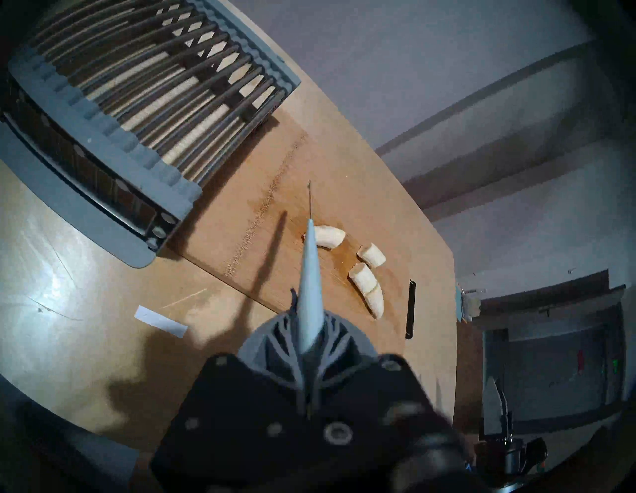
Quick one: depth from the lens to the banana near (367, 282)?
0.330 metres.
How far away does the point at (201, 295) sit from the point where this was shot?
0.220 metres.
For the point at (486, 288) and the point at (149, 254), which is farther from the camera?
The point at (486, 288).
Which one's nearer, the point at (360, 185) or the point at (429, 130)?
The point at (360, 185).
